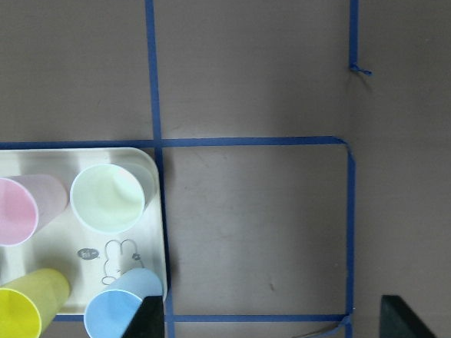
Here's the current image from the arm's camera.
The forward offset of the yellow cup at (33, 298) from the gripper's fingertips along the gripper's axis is 224 millimetres.
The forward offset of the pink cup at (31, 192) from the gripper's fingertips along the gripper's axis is 219 millimetres.
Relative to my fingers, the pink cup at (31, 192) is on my left.
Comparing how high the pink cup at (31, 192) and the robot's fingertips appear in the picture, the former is higher.
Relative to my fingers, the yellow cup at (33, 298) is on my left.
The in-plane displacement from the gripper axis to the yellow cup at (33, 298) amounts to 254 millimetres to the left and 107 millimetres down.
